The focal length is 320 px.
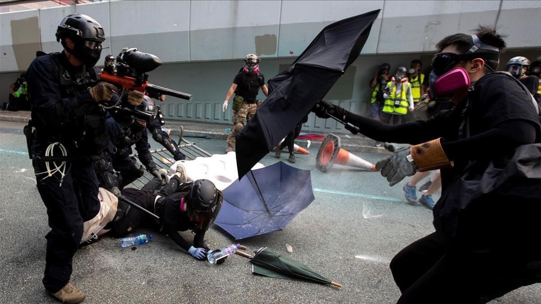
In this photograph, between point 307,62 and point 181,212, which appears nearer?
point 307,62

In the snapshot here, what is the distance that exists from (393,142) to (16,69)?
14.3 metres

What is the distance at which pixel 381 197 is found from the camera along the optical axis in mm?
4906

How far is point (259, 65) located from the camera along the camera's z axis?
33.8 feet

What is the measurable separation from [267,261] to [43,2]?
14.5 meters

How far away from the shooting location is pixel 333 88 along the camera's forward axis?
9852 mm

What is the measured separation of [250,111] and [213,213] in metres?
3.97

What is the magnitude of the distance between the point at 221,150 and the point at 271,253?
4587 mm

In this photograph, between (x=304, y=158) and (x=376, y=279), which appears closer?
(x=376, y=279)

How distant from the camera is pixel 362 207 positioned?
14.6ft

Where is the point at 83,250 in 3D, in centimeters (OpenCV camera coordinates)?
(-169, 89, 292)

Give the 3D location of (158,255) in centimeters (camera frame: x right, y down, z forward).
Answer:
(-103, 95, 298)

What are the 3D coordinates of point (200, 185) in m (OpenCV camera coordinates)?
(-0.65, 0.31, 2.99)

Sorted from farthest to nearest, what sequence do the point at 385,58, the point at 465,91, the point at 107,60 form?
1. the point at 385,58
2. the point at 107,60
3. the point at 465,91

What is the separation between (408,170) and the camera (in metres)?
1.85

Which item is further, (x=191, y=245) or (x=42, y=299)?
(x=191, y=245)

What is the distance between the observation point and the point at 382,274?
2916 millimetres

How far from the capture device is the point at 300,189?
140 inches

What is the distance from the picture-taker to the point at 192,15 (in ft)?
31.5

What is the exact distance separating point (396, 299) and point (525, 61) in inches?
182

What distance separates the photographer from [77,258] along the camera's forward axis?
9.17ft

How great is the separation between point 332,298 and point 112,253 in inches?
77.6

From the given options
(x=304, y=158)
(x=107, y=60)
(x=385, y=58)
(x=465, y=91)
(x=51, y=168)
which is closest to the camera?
(x=465, y=91)
